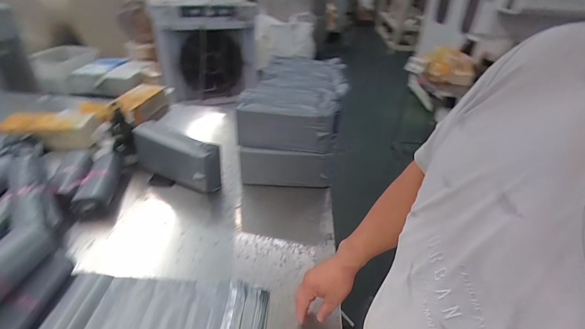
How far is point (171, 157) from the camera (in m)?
1.01
